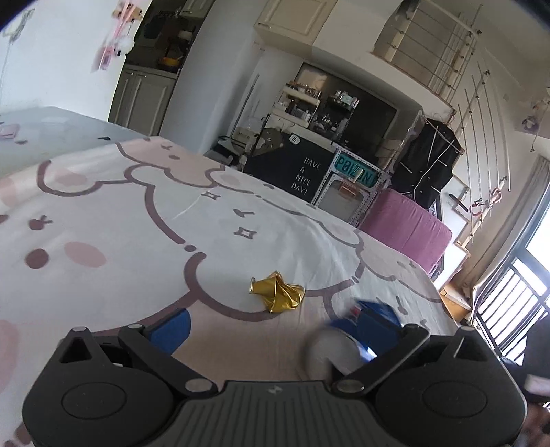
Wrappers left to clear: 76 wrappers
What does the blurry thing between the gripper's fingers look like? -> White with bluish-purple parts
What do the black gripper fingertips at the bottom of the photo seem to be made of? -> They seem to be made of rubber or a similar soft plastic.
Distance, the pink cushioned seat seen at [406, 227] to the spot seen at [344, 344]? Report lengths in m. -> 1.824
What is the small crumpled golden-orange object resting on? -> A pale patterned surface
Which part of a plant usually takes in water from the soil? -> The roots
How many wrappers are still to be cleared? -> 76 wrappers
